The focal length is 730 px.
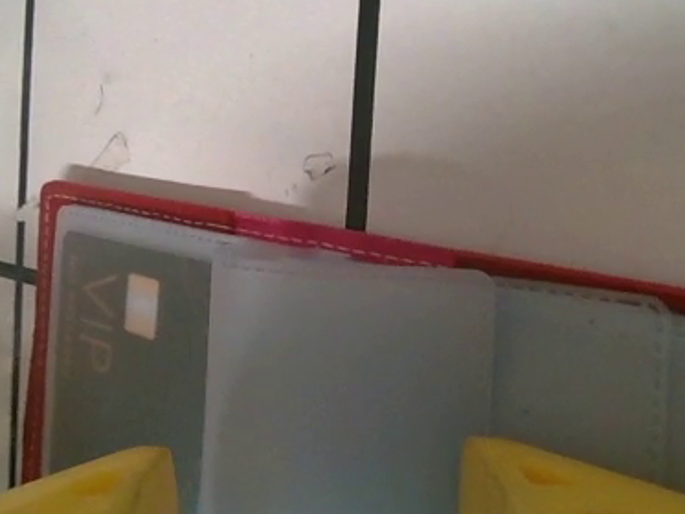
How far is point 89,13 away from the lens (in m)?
0.154

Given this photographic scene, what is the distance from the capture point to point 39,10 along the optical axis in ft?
0.541

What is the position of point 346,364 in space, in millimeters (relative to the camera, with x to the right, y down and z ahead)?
(0, 13, 92)

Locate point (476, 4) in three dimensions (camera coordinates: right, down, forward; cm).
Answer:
(1.9, -3.5, 10.1)

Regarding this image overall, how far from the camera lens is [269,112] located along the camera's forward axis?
12.4cm

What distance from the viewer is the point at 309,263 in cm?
9.5

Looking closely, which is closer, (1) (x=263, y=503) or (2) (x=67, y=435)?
(1) (x=263, y=503)

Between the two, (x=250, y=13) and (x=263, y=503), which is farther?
(x=250, y=13)

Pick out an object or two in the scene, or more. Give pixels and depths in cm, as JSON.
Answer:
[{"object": "card holder", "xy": [660, 320], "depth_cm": 8.8}]

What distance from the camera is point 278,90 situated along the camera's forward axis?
0.403 ft

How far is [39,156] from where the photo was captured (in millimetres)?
168

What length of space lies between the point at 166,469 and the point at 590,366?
54 mm

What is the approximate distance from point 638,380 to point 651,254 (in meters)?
0.015

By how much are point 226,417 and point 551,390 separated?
0.042 meters

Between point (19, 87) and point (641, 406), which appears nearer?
point (641, 406)

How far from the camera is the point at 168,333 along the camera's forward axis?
129 millimetres

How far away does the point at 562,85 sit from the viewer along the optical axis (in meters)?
0.095
